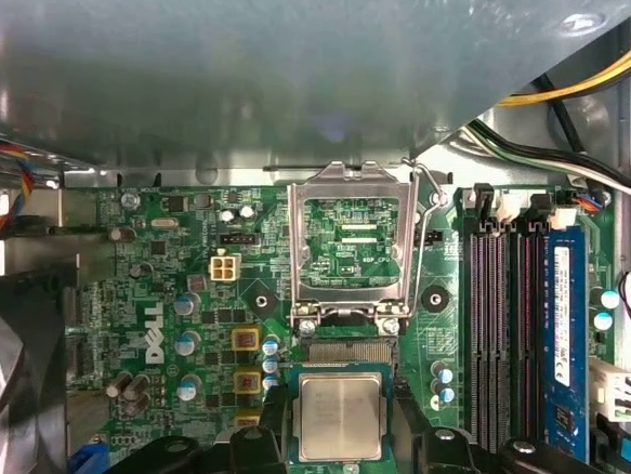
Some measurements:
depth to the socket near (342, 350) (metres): 0.18
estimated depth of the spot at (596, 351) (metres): 0.19
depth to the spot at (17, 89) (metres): 0.08
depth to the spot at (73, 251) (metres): 0.15
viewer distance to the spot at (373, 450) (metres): 0.15
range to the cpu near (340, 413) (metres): 0.15
